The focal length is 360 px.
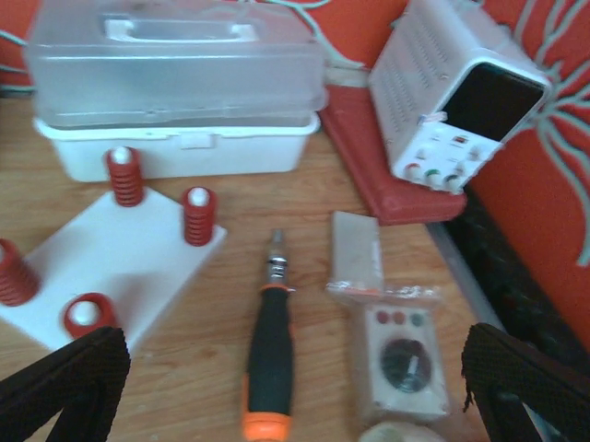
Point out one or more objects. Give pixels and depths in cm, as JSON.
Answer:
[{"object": "lidded box", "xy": [175, 69], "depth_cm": 30.4}, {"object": "screwdriver", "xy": [271, 346], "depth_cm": 27.0}, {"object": "power supply", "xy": [442, 102], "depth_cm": 32.8}]

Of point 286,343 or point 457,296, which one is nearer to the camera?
point 286,343

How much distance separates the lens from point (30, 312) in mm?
266

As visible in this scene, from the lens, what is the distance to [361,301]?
12.36 inches

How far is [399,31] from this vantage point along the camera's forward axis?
1.464ft

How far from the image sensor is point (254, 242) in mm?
365

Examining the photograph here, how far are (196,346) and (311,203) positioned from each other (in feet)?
0.659

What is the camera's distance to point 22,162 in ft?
1.203

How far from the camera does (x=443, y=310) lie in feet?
1.180

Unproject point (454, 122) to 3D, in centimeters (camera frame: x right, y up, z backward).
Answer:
(15.6, 9.3, -34.3)

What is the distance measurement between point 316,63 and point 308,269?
199mm

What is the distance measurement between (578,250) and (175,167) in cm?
41.9

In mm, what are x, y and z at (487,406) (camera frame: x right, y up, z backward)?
(46, -44, -84)

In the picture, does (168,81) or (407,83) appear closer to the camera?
(168,81)

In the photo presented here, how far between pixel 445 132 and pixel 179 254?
0.280 metres

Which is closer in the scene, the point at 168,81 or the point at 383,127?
the point at 168,81

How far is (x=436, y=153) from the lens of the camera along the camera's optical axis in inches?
14.58

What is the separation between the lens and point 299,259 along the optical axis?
1.191 ft
